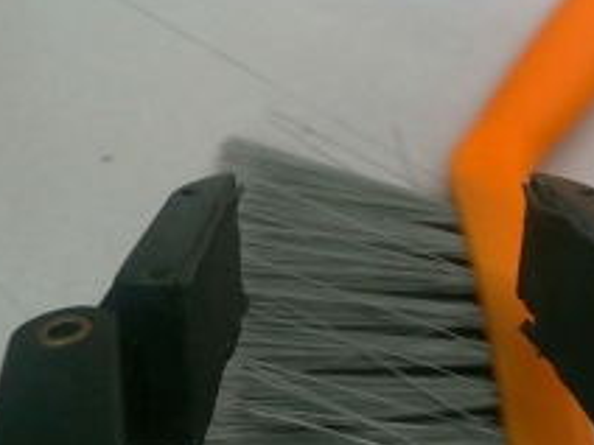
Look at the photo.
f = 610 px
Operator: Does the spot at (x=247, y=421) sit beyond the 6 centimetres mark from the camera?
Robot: Yes.
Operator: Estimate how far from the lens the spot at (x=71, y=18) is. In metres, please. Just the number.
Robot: 0.207
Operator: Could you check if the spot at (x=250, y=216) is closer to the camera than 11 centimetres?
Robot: No.
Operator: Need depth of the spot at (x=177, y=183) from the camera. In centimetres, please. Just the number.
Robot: 16.9
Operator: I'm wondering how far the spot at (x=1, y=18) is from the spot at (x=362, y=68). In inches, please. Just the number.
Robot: 5.2
